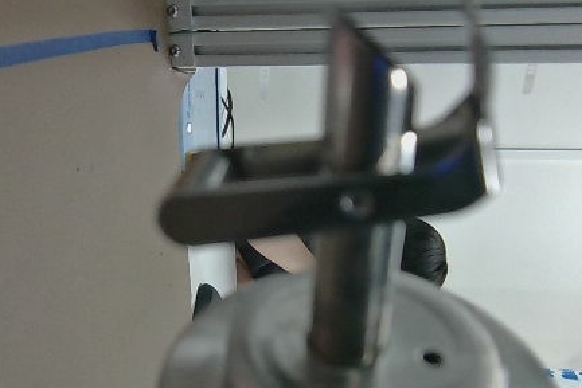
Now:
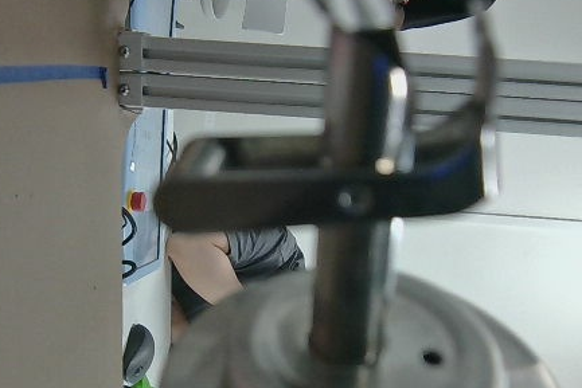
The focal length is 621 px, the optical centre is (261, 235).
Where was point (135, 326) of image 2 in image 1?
[202, 286]
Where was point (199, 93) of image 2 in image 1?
[251, 48]
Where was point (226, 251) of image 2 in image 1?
hidden
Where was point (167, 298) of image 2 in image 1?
[232, 256]
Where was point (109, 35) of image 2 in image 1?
out of view
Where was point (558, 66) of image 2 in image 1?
out of view
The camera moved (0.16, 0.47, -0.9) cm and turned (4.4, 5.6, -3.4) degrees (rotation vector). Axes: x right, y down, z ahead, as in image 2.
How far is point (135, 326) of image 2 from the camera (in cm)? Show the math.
In image 1: (202, 286)
Lens distortion: small
With the camera's turn undone = (202, 286) rotated by (-4.4, -5.6, 3.4) degrees = (135, 330)
Disparity in y = 330 − 326 = 4 px, too small to triangulate
Depth ≈ 106.7 cm
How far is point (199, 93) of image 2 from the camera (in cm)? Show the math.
In image 1: (251, 48)
Lens distortion: small
With the camera's turn undone = (251, 48) rotated by (-4.4, -5.6, 3.4) degrees = (200, 96)
Disparity in y = 96 − 93 = 3 px, too small to triangulate
Depth ≈ 54.5 cm
